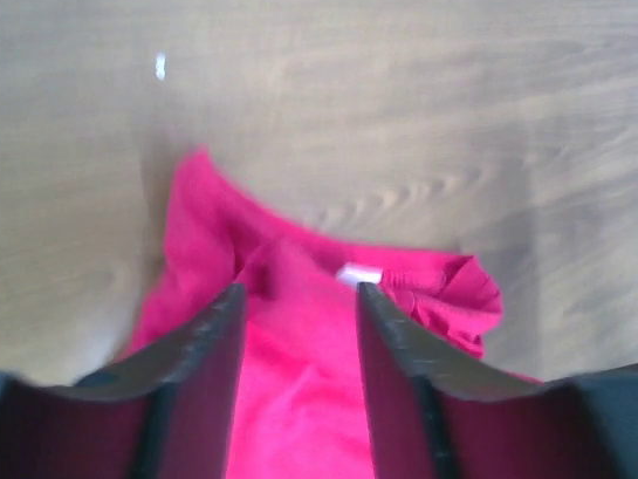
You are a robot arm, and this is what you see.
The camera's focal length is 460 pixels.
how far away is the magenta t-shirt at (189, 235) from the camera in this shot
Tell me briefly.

Relative to the camera, the magenta t-shirt at (189, 235) sits at a depth of 8 inches.

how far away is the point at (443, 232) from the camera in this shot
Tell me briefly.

Relative to the camera, the point at (443, 232) sits at a depth of 12 inches.

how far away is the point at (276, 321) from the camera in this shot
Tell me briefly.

Relative to the camera, the point at (276, 321) sits at a depth of 8 inches.

